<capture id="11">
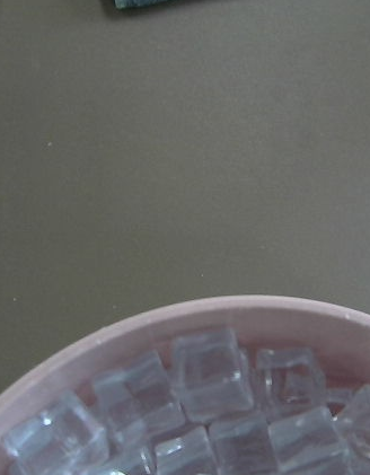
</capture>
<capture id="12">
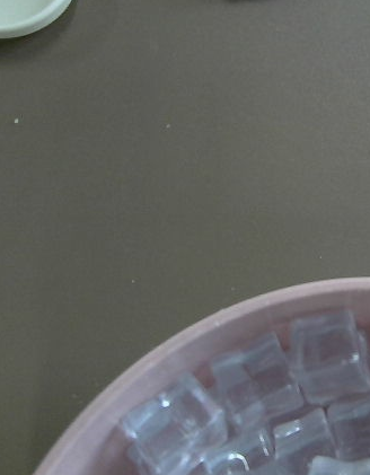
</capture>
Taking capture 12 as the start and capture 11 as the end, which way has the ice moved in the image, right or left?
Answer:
Left.
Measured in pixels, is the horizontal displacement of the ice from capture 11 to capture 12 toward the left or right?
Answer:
Right.
